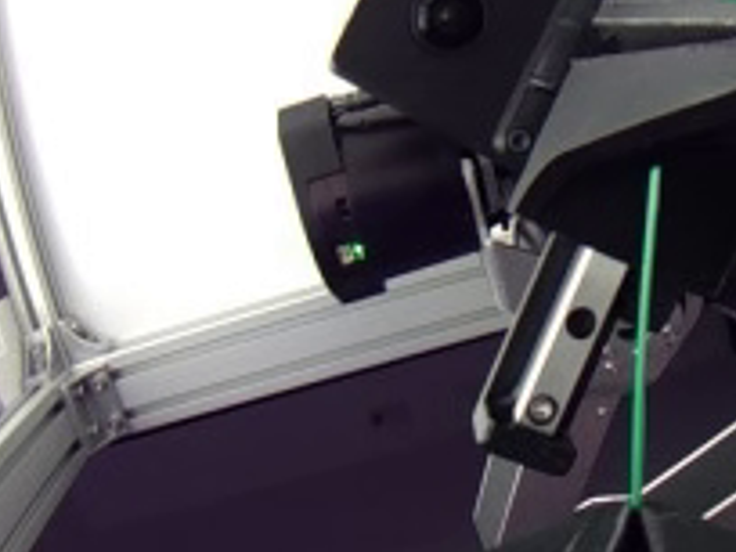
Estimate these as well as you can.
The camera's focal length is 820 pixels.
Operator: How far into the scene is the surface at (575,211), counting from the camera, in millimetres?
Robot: 146 millimetres
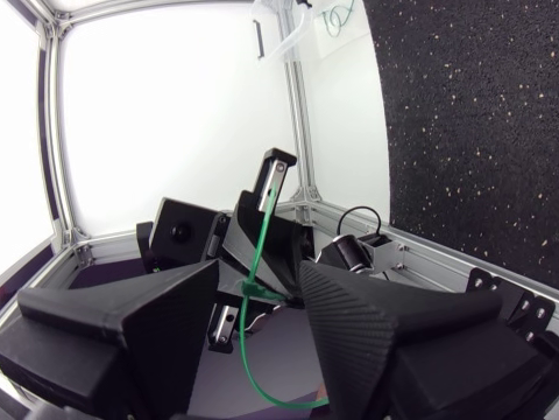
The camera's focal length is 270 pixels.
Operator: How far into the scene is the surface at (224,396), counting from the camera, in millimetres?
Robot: 1125 millimetres
